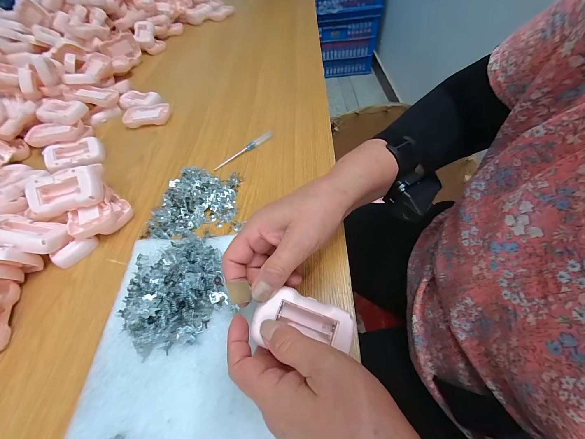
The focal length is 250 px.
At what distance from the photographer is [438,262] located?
302 mm

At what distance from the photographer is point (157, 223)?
0.346m

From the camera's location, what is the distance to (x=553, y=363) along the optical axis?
17.8 centimetres

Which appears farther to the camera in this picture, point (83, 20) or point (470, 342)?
point (83, 20)

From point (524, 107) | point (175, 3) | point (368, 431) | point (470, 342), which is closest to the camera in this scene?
point (368, 431)

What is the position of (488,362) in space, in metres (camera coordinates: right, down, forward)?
(0.189, 0.138, 0.244)

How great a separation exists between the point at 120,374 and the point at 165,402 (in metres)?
0.058

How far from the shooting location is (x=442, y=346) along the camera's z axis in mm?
287

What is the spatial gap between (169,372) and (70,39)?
80.4 cm

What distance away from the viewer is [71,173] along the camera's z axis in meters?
0.332

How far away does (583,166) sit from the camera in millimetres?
168

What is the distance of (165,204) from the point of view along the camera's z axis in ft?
1.206

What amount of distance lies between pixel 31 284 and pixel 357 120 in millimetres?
1024

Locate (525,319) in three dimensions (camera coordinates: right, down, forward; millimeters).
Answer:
(185, 79, 200)

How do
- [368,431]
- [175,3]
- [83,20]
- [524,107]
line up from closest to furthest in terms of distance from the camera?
[368,431]
[524,107]
[83,20]
[175,3]

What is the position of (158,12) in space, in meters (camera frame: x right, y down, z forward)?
(-0.416, -0.639, 0.777)

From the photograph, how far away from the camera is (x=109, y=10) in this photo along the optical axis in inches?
28.31

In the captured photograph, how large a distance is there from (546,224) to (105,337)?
1.374ft

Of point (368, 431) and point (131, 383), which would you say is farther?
point (131, 383)

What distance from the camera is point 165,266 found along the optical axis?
284 mm

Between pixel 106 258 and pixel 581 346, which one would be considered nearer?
pixel 581 346

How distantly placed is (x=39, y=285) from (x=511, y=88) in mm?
570

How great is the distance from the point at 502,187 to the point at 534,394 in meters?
0.165
